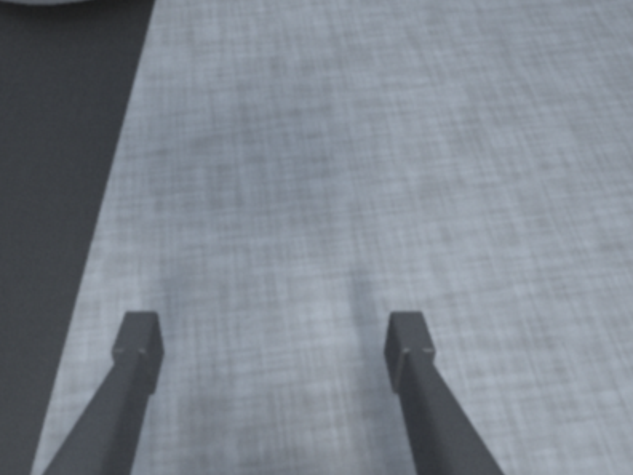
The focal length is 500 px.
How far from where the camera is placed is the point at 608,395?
9.44 inches

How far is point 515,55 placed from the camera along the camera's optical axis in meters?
0.329

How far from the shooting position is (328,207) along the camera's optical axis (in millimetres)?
274

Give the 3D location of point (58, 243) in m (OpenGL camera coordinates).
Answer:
(-0.135, -0.003, -0.254)

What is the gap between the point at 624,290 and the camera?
10.34 inches

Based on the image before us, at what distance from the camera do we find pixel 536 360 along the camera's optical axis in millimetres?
245

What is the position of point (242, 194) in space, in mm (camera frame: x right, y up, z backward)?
(-41, 24, -274)

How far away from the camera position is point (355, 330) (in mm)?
245

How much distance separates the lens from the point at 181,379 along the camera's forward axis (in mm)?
230

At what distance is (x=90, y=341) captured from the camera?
235 millimetres

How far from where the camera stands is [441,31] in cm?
33.5

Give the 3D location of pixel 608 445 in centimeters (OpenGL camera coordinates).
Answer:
(12.5, -9.0, -23.1)
